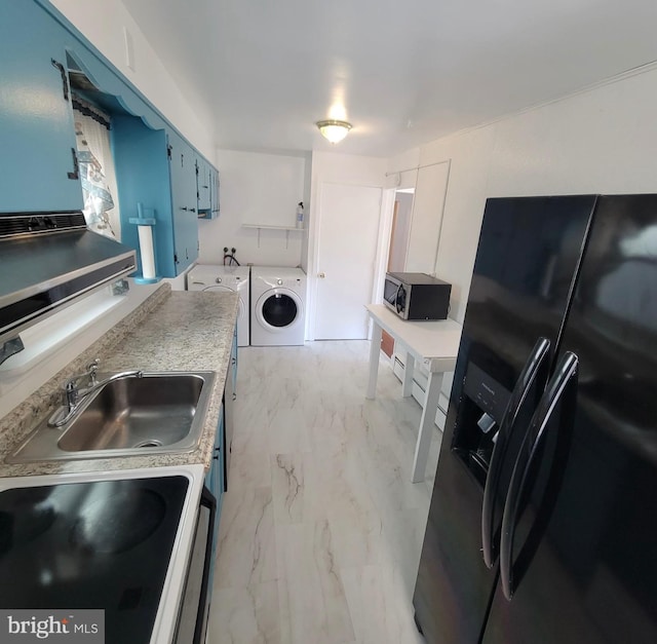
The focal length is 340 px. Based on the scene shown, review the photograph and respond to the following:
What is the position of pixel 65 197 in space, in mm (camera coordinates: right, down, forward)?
(-701, -330, 893)

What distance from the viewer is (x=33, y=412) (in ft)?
3.48

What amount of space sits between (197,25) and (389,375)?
10.8 ft

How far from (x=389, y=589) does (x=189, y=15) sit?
2.60 metres

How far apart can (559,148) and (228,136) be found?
2.93m

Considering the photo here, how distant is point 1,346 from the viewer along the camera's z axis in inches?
37.5

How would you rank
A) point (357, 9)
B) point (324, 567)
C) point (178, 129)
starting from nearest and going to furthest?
1. point (357, 9)
2. point (324, 567)
3. point (178, 129)

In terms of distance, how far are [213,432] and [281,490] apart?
120 centimetres

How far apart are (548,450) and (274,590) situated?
145cm

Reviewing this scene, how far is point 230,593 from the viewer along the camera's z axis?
4.99ft

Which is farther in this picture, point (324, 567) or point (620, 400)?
point (324, 567)

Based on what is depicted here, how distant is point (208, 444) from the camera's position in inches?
41.6

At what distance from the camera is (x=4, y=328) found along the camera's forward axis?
1.71 feet

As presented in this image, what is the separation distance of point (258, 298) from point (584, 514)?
371 cm

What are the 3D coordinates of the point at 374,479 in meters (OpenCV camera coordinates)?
(0.31, 1.06, 2.26)

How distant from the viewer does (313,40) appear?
141cm

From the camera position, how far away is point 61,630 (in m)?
0.56

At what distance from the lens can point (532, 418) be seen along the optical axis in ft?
2.38

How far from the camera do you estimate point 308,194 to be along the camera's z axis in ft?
13.7

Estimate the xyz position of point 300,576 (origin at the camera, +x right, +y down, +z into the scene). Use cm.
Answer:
(-14, 123, 162)

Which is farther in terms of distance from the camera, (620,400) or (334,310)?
(334,310)

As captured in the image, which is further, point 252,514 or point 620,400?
point 252,514

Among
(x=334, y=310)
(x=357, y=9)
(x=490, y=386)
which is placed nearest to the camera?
(x=490, y=386)
